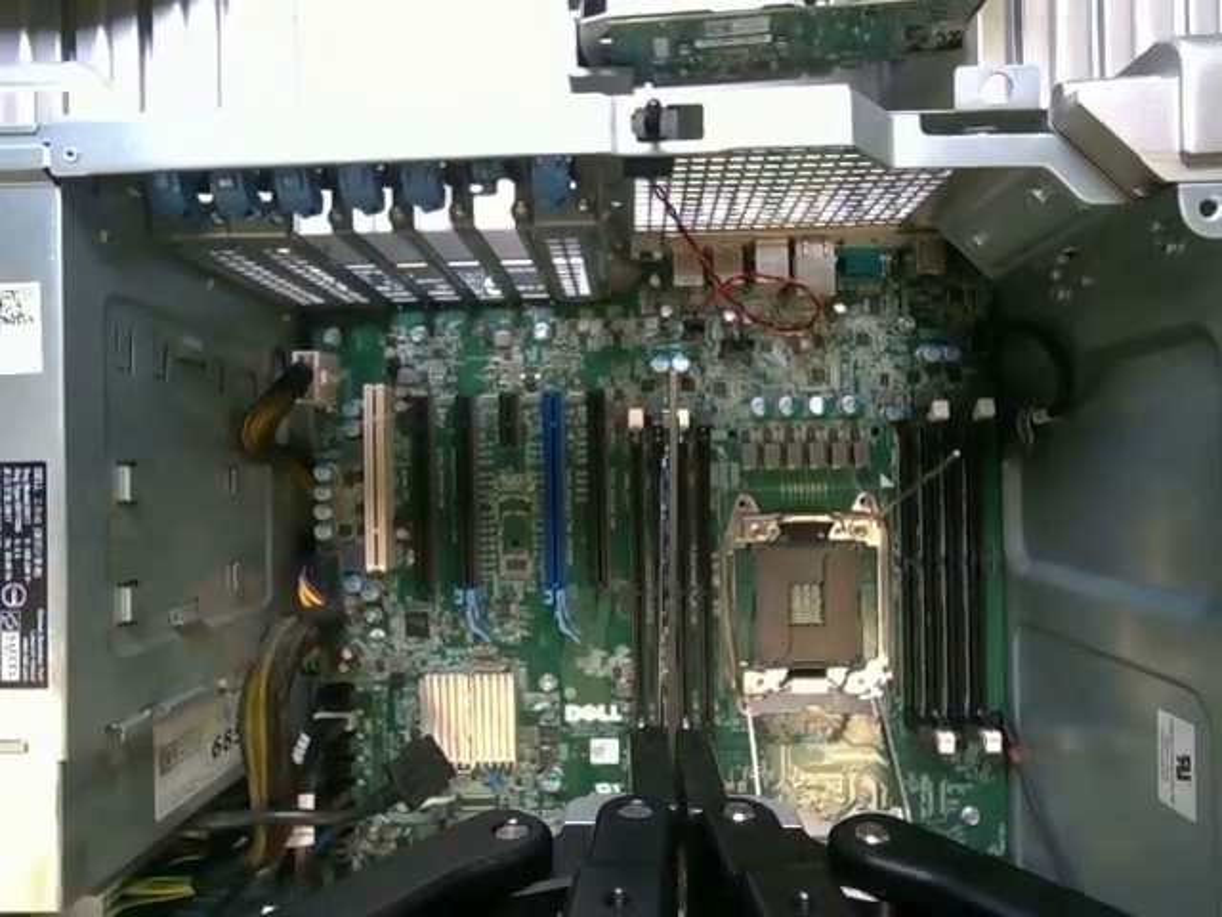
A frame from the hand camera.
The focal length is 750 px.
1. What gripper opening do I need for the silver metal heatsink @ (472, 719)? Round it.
0.04 m
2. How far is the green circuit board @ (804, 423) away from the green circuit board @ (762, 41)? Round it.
0.17 m
